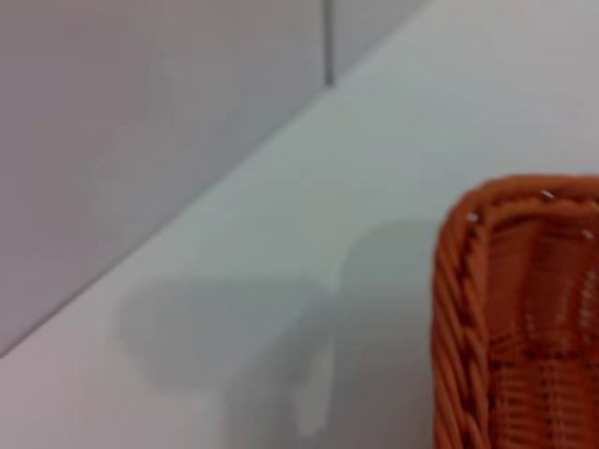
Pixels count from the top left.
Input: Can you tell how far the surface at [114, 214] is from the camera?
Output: About 313 millimeters.
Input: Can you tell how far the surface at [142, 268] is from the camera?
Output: About 347 millimeters.
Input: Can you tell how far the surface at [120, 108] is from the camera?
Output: About 267 millimeters.
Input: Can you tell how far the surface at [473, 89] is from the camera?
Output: About 408 millimeters.
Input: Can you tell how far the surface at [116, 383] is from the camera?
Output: About 311 millimeters.
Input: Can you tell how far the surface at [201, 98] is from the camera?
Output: About 306 millimeters.
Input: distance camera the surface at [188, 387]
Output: Its depth is about 308 millimeters.
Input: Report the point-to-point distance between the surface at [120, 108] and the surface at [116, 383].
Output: About 148 millimeters.
